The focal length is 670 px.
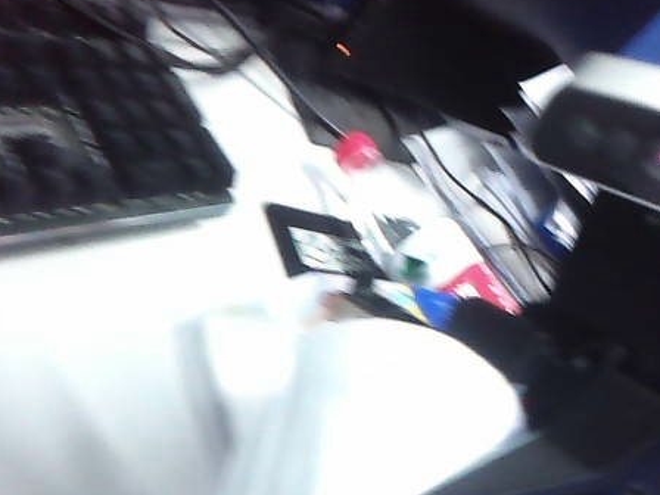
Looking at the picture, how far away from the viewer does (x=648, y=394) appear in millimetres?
164

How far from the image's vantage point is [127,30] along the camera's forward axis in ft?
1.285

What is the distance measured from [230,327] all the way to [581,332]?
202mm

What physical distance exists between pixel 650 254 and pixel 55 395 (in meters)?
0.235

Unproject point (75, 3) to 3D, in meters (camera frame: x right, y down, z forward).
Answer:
(-0.135, -0.129, 0.373)

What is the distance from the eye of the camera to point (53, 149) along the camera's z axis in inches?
12.52

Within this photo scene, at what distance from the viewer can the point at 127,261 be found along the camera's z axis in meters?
0.355

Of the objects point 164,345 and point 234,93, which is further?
point 234,93

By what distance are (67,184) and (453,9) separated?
0.375m

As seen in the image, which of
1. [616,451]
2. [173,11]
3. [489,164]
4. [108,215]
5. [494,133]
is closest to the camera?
[616,451]

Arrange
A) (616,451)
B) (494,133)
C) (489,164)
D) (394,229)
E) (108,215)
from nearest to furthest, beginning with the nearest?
(616,451) → (108,215) → (394,229) → (489,164) → (494,133)

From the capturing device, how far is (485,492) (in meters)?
0.139

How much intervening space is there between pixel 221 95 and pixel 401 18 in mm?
159

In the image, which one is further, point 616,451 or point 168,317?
point 168,317

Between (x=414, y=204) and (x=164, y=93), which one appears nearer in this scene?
(x=164, y=93)

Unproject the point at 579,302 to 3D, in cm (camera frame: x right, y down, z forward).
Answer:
(7.5, 1.7, 19.7)

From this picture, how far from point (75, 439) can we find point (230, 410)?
0.076 meters

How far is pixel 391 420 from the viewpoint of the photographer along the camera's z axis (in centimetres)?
14.9

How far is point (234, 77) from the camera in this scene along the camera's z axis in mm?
545

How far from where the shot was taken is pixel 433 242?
454 mm

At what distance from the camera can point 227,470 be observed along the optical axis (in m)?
0.308

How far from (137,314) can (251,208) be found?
0.438ft

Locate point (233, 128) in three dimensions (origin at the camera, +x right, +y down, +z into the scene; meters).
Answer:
(-0.070, -0.086, 0.497)
